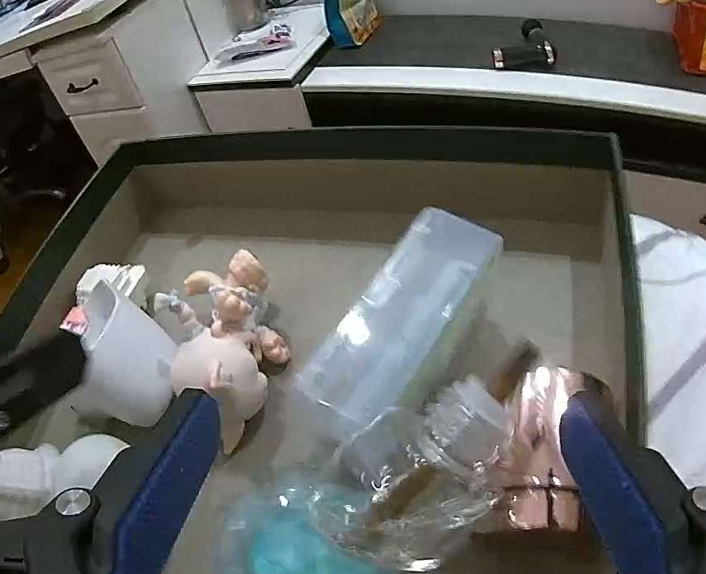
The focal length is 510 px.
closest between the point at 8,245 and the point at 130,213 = point at 130,213
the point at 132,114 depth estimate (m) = 1.044
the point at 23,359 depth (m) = 0.115
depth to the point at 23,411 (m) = 0.110
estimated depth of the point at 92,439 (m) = 0.178
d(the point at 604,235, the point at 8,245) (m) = 2.064
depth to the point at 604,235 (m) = 0.211
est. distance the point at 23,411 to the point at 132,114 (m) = 1.106
